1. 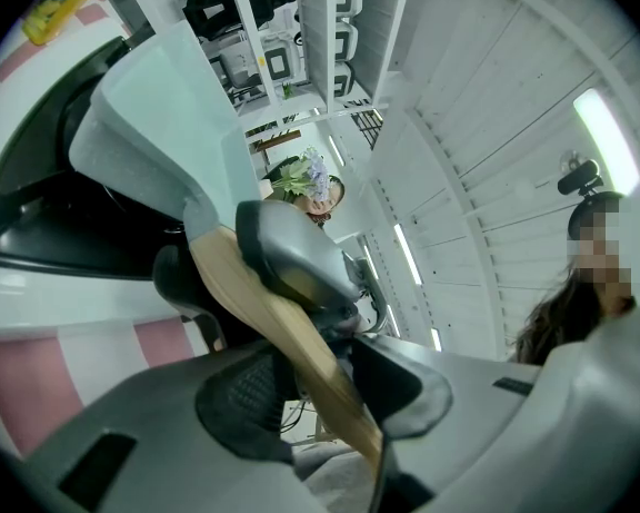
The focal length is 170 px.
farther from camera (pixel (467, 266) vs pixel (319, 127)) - Pixel (319, 127).
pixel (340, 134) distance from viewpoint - 419cm.
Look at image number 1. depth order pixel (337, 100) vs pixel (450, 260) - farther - Pixel (450, 260).
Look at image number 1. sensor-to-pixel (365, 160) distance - 375cm.
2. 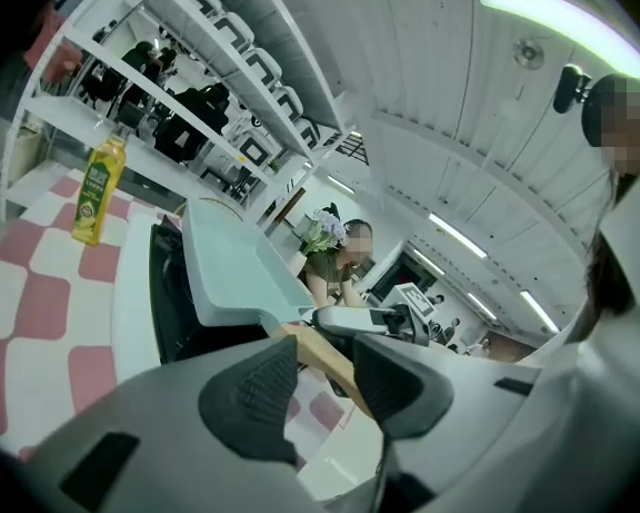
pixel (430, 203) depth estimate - 287cm.
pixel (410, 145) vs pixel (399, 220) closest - Pixel (410, 145).
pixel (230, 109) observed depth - 364cm.
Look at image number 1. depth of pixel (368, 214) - 450cm.
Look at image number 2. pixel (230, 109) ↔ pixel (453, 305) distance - 855cm.
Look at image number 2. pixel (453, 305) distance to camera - 392cm.
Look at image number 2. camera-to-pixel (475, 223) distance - 218cm.
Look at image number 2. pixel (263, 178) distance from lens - 121cm.
